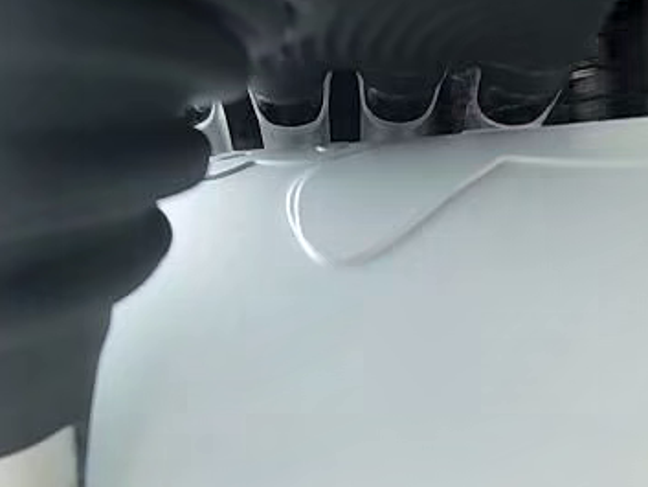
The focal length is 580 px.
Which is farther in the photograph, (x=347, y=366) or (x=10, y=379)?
(x=347, y=366)

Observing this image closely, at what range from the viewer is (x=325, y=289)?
0.096 metres

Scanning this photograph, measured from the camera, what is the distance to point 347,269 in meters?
0.096

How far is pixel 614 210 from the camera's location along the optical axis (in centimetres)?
8.9

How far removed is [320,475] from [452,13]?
0.070 metres

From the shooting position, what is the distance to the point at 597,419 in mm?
83

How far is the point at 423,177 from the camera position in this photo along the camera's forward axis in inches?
3.86

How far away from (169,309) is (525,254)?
0.060 m

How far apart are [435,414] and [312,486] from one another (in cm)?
2.3

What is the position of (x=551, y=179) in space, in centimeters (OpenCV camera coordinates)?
(3.6, -1.0, 9.3)

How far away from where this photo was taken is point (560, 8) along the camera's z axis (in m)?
0.080

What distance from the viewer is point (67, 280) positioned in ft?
0.217

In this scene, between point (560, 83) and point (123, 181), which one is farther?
point (560, 83)

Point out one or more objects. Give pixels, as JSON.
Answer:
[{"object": "mug", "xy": [511, 397]}]

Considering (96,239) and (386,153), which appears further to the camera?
(386,153)

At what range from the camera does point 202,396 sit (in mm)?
95

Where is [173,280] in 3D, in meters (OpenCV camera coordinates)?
(-0.026, 0.007, 0.102)

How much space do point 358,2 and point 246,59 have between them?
0.055 ft
